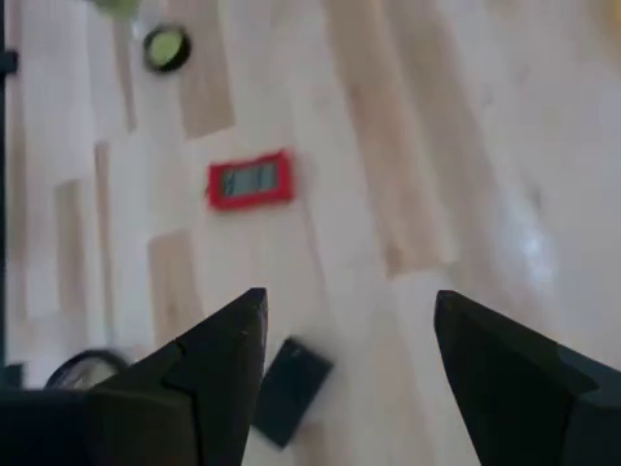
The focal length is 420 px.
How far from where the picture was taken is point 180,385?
0.197 ft

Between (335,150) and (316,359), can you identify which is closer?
(316,359)

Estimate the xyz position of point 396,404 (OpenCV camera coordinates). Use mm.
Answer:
(53, 106, 259)

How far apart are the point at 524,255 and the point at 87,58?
1.332 feet

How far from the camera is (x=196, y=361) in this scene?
0.07 metres

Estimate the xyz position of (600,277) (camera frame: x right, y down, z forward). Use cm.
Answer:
(17.2, 2.6, 24.6)

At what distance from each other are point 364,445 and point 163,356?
0.23 m

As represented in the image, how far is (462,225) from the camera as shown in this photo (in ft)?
0.89

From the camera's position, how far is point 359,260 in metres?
0.28

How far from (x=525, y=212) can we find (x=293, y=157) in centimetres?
16.3

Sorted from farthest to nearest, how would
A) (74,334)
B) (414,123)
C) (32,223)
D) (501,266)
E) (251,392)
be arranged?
(32,223) → (74,334) → (414,123) → (501,266) → (251,392)

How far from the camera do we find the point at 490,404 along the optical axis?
0.259 feet

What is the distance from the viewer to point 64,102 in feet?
1.27

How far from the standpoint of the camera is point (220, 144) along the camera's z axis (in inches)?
13.14

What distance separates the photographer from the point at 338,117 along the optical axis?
0.31 meters

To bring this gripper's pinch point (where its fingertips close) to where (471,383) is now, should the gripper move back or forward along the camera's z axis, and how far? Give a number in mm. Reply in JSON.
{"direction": "back", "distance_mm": 23}

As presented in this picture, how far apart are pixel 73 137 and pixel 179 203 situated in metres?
0.13

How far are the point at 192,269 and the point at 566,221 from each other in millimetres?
255

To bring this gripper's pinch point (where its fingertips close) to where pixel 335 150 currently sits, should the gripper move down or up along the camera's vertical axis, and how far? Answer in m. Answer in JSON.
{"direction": "up", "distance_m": 0.079}

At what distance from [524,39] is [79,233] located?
1.216ft

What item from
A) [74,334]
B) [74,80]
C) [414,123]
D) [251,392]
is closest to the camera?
[251,392]

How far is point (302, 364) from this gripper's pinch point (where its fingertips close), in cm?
16.8

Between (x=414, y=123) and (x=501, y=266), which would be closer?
(x=501, y=266)

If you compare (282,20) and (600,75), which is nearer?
(600,75)

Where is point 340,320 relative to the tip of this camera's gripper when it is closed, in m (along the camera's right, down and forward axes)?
(0.009, 0.039, 0.170)

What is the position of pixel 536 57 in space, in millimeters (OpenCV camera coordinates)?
(153, -119, 284)

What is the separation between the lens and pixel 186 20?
0.37m
